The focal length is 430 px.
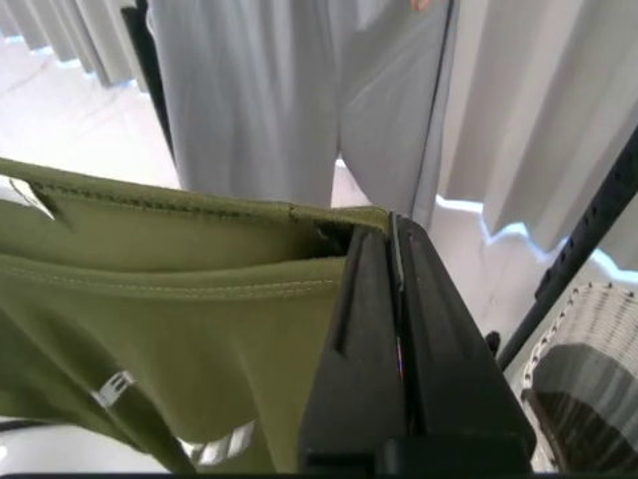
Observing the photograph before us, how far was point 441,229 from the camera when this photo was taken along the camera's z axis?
4.431 feet

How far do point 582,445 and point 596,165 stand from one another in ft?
2.148

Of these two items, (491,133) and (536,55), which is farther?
(491,133)

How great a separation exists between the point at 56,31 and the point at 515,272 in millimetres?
2127

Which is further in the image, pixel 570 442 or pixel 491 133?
pixel 491 133

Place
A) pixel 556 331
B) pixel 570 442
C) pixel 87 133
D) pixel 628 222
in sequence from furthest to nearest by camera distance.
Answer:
pixel 87 133, pixel 628 222, pixel 570 442, pixel 556 331

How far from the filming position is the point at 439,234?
1.332 m

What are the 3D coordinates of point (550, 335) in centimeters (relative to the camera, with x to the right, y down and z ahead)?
(33.8, 14.1, 60.2)

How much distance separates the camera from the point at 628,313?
0.669 m

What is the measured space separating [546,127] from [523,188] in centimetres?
19.7

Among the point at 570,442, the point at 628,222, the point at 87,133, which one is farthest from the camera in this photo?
the point at 87,133

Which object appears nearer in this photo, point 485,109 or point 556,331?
point 556,331

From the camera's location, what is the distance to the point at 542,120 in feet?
3.369

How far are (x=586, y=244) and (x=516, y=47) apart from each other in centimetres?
66.0

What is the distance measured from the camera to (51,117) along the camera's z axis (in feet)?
5.877

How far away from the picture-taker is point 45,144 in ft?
5.485

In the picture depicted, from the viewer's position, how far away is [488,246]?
1301mm

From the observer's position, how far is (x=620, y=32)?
0.839 m

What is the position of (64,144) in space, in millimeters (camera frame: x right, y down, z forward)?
(-953, -357, 1670)

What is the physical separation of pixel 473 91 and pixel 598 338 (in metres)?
0.699

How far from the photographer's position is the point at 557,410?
2.806 ft

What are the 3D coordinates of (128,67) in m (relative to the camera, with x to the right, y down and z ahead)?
(-0.799, -0.724, 1.852)

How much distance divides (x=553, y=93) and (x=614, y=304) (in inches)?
21.58
